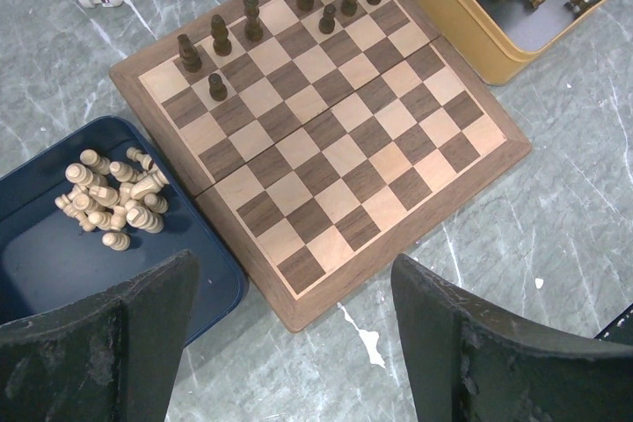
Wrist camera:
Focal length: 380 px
Estimate the distance from the fingertips to the board located at x=358, y=135.
It measures 22.4 cm.
How close are the fingertips to the dark pawn located at x=221, y=44, distance-wise?
26.3 cm.
In the left-right direction, how far is the dark blue tray located at x=21, y=263 from the fingers?
Maybe 24.5 cm left.
How far to go forward till I'm level with the dark blue tray located at x=21, y=263?
I'd say 9.0 cm.
